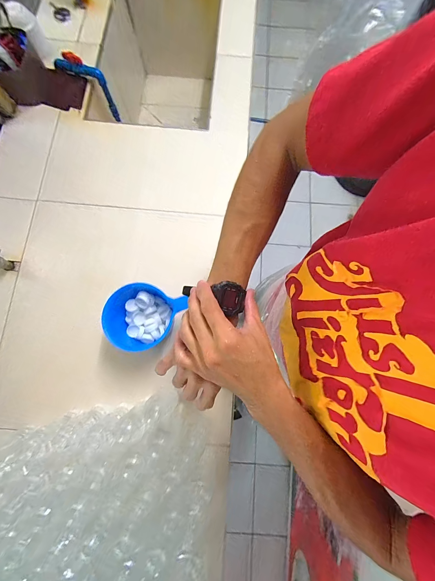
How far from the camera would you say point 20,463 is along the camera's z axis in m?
0.460

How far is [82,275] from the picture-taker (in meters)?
0.839

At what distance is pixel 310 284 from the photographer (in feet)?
0.980

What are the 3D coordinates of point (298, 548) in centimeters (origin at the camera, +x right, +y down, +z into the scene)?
(33.0, 105.2, 103.3)

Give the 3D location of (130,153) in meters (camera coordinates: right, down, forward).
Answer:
(-0.293, -0.459, 0.849)

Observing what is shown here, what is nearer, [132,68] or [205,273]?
[205,273]

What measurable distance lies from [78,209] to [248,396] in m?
0.767

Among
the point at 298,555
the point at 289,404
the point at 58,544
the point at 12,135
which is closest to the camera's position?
the point at 289,404

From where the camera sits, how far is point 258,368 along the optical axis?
0.275 metres

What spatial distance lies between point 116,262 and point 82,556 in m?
0.730

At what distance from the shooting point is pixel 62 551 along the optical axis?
1.400ft

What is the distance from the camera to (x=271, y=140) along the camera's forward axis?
0.302 m

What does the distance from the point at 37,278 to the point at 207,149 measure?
0.675 meters

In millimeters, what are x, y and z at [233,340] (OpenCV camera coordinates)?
(17, 53, 265)

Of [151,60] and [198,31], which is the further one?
[151,60]

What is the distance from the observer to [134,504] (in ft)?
1.501

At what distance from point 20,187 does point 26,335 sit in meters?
0.527

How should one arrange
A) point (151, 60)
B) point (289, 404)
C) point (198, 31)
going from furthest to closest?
1. point (151, 60)
2. point (198, 31)
3. point (289, 404)

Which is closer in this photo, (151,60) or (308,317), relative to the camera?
(308,317)

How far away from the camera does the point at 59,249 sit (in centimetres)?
78.4

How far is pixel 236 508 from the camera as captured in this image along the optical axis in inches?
49.32

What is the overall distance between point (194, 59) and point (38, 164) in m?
0.984

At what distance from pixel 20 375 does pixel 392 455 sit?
0.850 m
